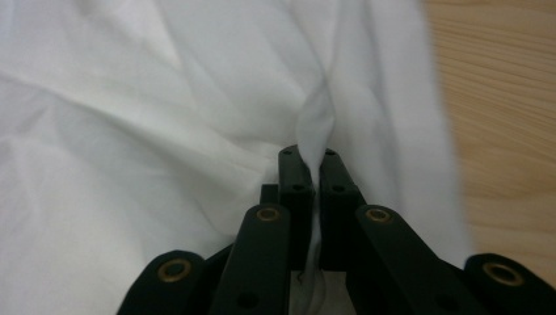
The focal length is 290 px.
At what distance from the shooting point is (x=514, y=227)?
4.53 inches

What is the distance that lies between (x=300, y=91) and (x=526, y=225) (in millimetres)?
112

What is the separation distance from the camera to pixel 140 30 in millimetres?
175

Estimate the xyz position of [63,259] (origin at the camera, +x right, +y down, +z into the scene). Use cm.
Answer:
(-9.1, 4.3, 12.0)

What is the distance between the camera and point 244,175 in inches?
5.05

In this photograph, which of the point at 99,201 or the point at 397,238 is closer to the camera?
the point at 397,238

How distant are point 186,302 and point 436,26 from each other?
17.0 centimetres

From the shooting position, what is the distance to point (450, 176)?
0.352 feet

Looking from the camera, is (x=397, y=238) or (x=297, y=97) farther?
(x=297, y=97)

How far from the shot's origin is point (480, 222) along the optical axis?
117 millimetres

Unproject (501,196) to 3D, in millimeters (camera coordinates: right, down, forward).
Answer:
(95, 17, 120)

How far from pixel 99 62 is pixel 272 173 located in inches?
5.30

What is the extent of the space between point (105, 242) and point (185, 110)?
0.236 ft

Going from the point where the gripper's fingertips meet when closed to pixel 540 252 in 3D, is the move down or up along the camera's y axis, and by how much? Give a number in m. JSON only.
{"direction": "down", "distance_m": 0.031}

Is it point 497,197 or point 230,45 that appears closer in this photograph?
point 497,197

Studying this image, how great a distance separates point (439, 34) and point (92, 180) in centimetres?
19.1

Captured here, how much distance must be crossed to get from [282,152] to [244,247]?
52mm

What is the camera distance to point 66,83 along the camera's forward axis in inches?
6.75

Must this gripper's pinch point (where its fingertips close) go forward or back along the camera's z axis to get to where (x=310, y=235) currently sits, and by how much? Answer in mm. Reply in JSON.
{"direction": "back", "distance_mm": 31}

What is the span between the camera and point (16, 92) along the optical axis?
0.562ft

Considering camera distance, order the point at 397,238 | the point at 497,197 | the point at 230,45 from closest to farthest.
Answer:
1. the point at 397,238
2. the point at 497,197
3. the point at 230,45

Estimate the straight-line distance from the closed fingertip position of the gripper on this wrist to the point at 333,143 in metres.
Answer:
0.03

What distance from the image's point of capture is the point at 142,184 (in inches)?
5.28

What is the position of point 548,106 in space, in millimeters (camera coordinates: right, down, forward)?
(126, -23, 132)

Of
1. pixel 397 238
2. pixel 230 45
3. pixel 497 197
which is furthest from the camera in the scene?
pixel 230 45

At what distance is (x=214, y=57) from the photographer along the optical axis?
16.3cm

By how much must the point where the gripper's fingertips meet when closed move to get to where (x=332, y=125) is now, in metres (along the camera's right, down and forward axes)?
(0.015, -0.020, 0.011)
